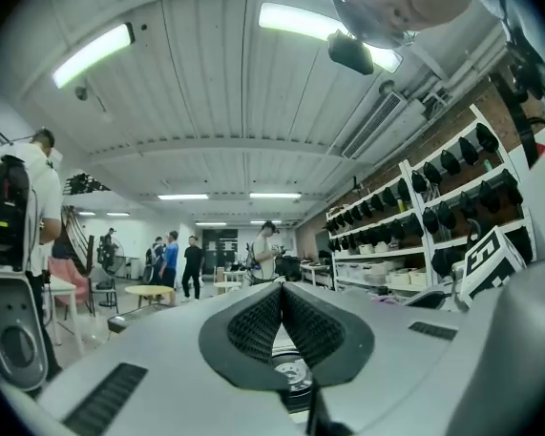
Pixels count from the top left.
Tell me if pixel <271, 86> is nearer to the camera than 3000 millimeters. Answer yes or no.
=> yes
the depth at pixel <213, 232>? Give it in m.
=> 5.318 meters
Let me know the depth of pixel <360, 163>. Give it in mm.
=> 2739 millimeters
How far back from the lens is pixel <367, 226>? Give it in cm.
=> 193.9 centimeters
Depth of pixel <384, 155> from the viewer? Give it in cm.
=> 202.3 centimeters
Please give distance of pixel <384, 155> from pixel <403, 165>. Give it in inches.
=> 38.4 inches
